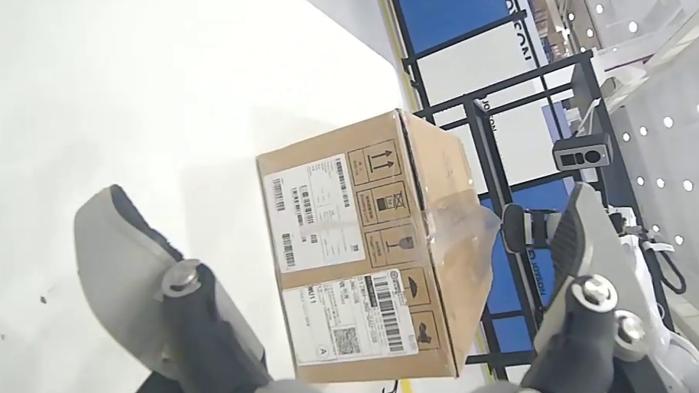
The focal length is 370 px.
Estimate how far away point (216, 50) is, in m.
0.36
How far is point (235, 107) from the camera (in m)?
0.37
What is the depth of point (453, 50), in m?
3.31
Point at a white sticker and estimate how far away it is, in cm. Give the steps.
Position in the image: (313, 217)
Edges: (302, 165), (323, 266)
Size in pixels = √((323 − 302)² + (266 − 165)²) = 103 px
Physical size ≈ 9.9 cm
Distance from the camera = focal length × physical size / size in pixels = 370 × 9.9 / 103 = 35.6 cm
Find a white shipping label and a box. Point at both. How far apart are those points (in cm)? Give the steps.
White shipping label: at (351, 318), depth ≈ 33.7 cm
Box: at (382, 232), depth ≈ 33.0 cm
Gap in the image plane ≈ 8.6 cm
Depth gap = 33.7 − 33.0 = 0.7 cm
Total distance = √(gap in the image plane² + depth gap²) = √(8.6² + 0.7²) = 8.6 cm
